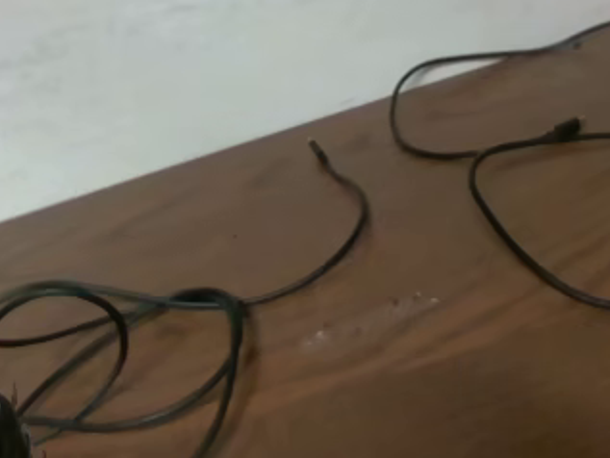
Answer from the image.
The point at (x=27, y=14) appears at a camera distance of 538 mm.
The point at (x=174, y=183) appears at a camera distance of 591 mm.
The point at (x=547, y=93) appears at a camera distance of 529 mm.
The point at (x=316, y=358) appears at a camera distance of 350 mm.
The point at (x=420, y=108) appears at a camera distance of 574 mm.
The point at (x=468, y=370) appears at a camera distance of 312 mm.
